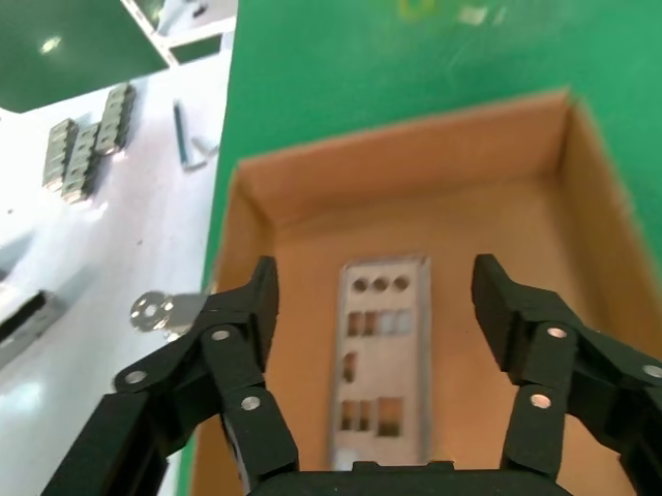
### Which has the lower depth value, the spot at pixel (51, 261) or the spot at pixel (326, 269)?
The spot at pixel (326, 269) is closer to the camera.

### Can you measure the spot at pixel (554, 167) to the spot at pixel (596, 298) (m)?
Around 0.075 m, point to point.

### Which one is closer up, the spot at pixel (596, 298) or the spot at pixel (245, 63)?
The spot at pixel (596, 298) is nearer the lens.

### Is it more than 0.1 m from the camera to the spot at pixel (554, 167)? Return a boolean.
True

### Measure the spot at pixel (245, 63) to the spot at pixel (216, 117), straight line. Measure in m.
Straight line: 0.139 m.

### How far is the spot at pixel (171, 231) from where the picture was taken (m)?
Depth: 0.437 m.

